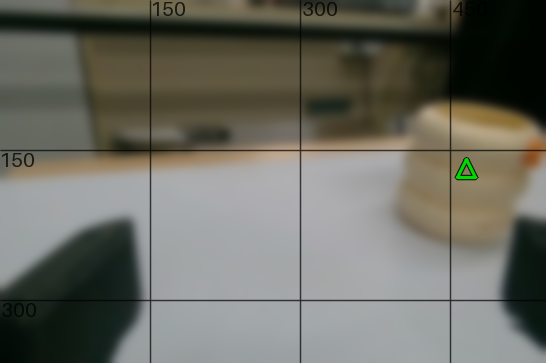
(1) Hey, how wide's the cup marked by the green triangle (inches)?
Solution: 3.8
